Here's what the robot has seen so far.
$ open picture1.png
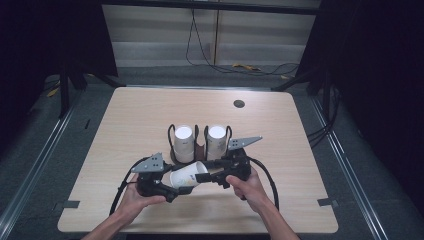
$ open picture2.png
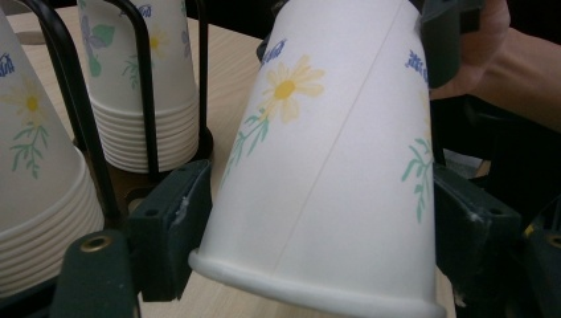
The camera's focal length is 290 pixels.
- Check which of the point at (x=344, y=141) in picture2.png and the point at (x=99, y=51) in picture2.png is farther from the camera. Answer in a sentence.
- Checking the point at (x=344, y=141) in picture2.png against the point at (x=99, y=51) in picture2.png, the farther from the camera turns out to be the point at (x=99, y=51) in picture2.png.
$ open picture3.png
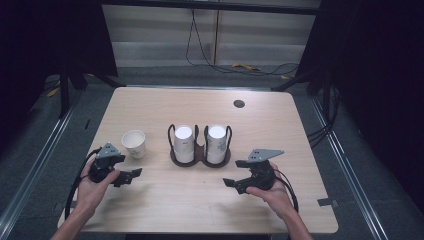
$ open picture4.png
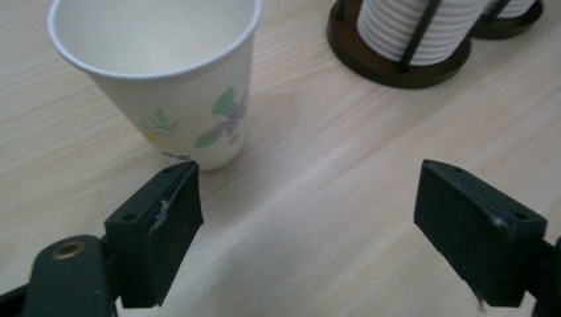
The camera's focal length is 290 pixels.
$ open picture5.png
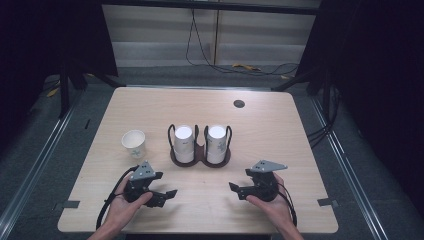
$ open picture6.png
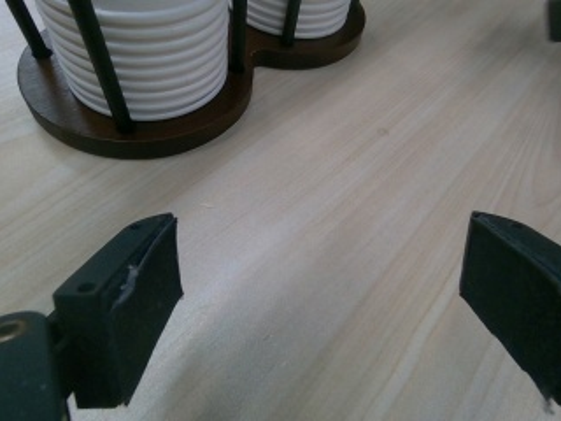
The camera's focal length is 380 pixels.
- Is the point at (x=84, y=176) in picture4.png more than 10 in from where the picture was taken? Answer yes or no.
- no
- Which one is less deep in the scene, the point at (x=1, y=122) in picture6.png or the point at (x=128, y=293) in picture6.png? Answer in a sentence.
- In the depth comparison of the point at (x=1, y=122) in picture6.png and the point at (x=128, y=293) in picture6.png, the closer one is the point at (x=128, y=293) in picture6.png.
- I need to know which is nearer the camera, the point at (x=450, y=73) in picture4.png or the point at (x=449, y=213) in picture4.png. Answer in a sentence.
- The point at (x=450, y=73) in picture4.png and the point at (x=449, y=213) in picture4.png differ in depth, and the closer of them is the point at (x=449, y=213) in picture4.png.
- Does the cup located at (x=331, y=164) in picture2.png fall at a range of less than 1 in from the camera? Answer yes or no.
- no
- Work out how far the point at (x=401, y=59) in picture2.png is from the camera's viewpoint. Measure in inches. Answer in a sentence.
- The depth at the point at (x=401, y=59) in picture2.png is 2.7 in.
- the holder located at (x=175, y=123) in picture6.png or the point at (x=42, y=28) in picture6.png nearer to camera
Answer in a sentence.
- Of the two, the holder located at (x=175, y=123) in picture6.png and the point at (x=42, y=28) in picture6.png, the one nearest the camera is the holder located at (x=175, y=123) in picture6.png.
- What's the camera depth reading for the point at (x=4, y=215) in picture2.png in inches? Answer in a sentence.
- The point at (x=4, y=215) in picture2.png is at a depth of 4.3 in.
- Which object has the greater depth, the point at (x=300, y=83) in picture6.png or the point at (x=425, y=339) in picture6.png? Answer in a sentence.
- From the camera's viewpoint, the farther of the point at (x=300, y=83) in picture6.png and the point at (x=425, y=339) in picture6.png is the point at (x=300, y=83) in picture6.png.
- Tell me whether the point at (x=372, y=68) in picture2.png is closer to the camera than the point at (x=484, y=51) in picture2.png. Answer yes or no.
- yes
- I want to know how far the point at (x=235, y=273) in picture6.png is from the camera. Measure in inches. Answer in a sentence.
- Looking through the camera, the point at (x=235, y=273) in picture6.png is about 5.6 in away.
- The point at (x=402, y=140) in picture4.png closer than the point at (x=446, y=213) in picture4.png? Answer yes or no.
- no
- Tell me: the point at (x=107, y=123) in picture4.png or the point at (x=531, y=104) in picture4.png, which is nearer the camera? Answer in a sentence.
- Between the point at (x=107, y=123) in picture4.png and the point at (x=531, y=104) in picture4.png, the one that comes first in depth is the point at (x=107, y=123) in picture4.png.
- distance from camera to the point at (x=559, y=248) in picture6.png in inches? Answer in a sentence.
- From the lens, the point at (x=559, y=248) in picture6.png is about 2.9 in away.
